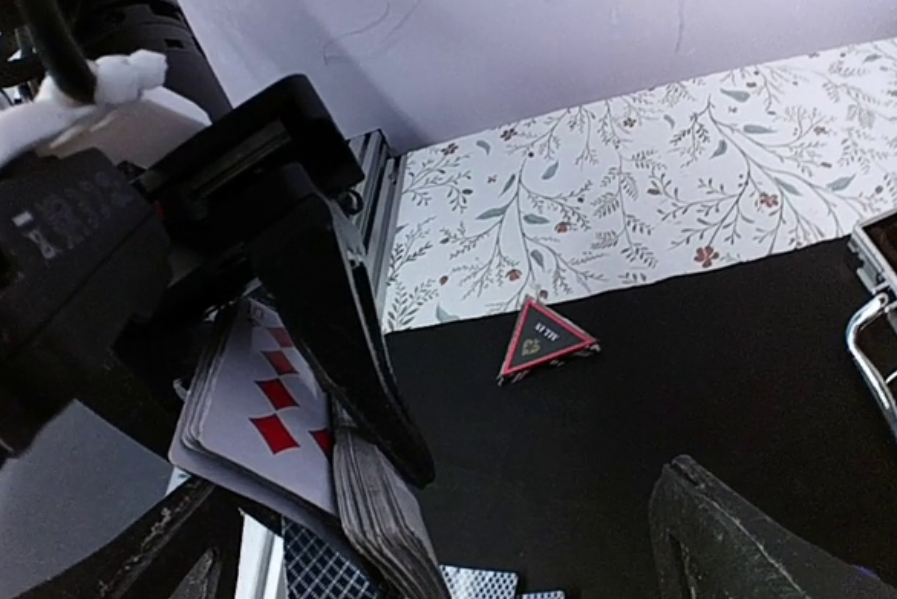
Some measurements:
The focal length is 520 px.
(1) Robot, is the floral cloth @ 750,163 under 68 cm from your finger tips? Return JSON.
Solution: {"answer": true}
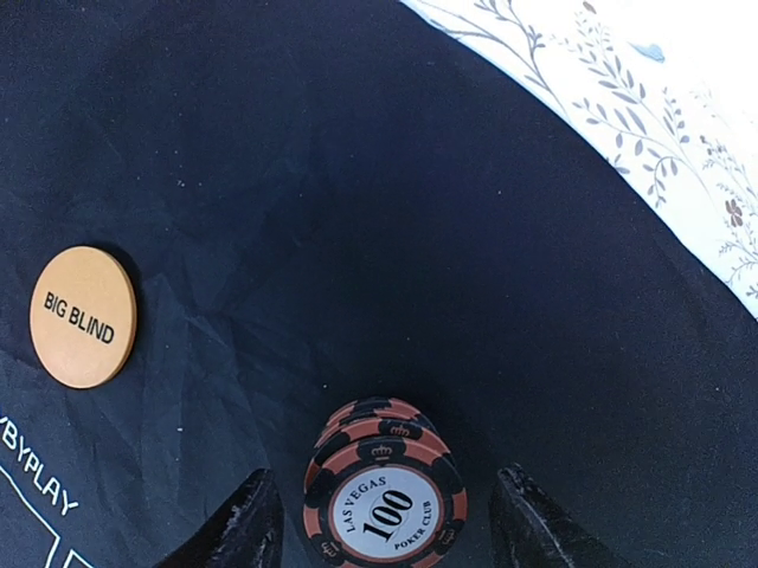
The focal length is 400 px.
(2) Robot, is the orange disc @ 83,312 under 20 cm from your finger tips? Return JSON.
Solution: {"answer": true}
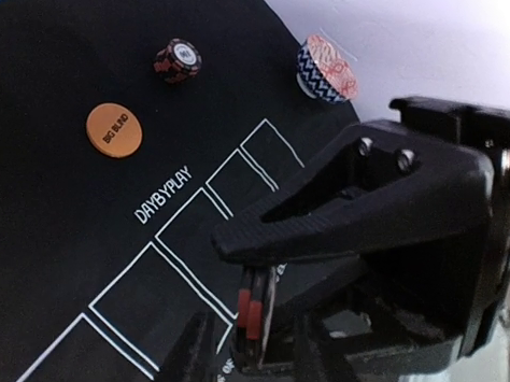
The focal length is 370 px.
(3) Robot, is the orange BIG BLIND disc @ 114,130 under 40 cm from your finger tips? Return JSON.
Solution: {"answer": true}
